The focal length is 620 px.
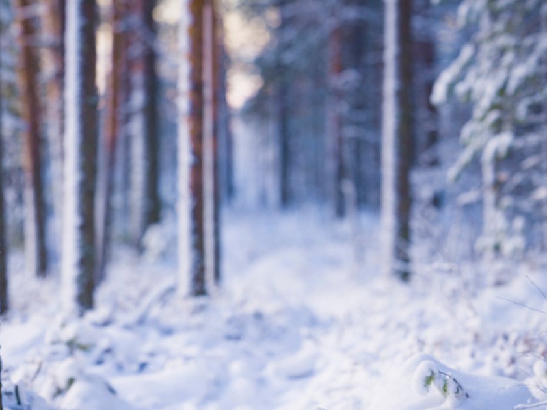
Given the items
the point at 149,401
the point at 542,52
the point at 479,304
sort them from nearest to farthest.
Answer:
the point at 149,401 → the point at 479,304 → the point at 542,52

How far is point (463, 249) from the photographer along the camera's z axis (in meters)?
11.0

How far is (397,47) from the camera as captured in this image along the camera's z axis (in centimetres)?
1075

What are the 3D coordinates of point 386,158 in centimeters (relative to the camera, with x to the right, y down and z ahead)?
(200, -81, 1093)

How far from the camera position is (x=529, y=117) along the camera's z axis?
10.1 metres

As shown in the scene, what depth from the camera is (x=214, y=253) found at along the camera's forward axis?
1244 centimetres

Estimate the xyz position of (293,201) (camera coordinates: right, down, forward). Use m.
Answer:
(0.98, -0.13, 29.41)

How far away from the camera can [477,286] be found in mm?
8303

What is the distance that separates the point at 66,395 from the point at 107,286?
6.90 meters

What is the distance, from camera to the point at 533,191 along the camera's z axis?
485 inches

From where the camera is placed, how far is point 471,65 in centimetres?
1119

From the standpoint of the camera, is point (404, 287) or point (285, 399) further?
point (404, 287)

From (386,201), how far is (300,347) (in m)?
3.61

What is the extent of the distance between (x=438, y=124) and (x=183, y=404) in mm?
14178

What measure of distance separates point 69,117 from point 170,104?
1969 centimetres

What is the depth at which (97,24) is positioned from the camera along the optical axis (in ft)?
30.7

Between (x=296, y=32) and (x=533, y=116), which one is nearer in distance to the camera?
(x=533, y=116)

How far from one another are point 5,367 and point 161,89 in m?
19.4

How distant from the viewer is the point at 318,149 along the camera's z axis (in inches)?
1205

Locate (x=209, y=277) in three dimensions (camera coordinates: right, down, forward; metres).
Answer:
(-1.34, 1.53, 13.07)

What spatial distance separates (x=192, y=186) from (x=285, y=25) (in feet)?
48.9

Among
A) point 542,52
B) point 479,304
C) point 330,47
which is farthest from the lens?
point 330,47

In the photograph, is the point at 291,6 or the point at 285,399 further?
the point at 291,6
